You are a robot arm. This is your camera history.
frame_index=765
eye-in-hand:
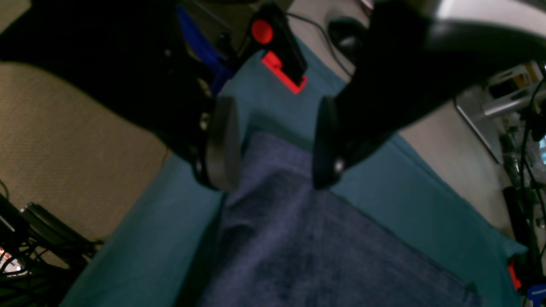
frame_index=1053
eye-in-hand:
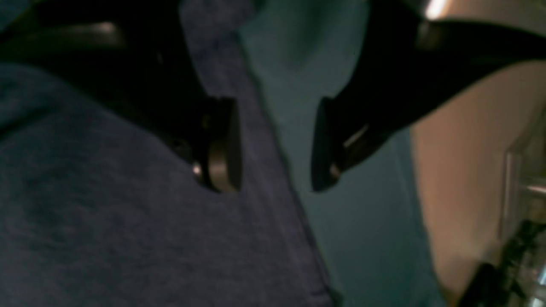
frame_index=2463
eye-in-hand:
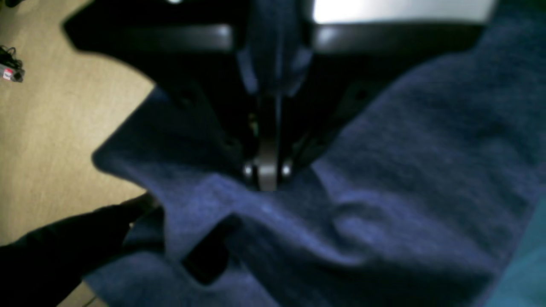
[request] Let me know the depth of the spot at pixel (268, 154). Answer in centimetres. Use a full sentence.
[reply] The camera is separated from the spot at pixel (268, 154) by 9.7 cm.
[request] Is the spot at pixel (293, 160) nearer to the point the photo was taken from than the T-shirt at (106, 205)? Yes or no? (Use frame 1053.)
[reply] No.
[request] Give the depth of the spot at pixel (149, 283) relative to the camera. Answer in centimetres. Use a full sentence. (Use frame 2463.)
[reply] The range from the camera to the spot at pixel (149, 283) is 15.6 cm.
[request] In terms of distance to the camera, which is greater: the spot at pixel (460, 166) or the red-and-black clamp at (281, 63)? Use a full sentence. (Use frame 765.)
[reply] Out of the spot at pixel (460, 166) and the red-and-black clamp at (281, 63), the one further from the camera is the spot at pixel (460, 166).
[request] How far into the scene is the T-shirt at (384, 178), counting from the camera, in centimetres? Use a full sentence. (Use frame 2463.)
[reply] The scene depth at the T-shirt at (384, 178) is 14.3 cm.
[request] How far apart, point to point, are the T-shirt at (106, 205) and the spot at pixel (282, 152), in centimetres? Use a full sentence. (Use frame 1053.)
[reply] The spot at pixel (282, 152) lies at a distance from the T-shirt at (106, 205) of about 14.2 cm.
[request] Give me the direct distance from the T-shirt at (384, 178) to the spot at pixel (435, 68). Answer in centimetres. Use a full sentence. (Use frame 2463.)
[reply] The distance from the T-shirt at (384, 178) to the spot at pixel (435, 68) is 7.4 cm.
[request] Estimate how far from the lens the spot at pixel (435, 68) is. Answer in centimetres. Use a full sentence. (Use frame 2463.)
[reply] The camera is separated from the spot at pixel (435, 68) by 14.0 cm.
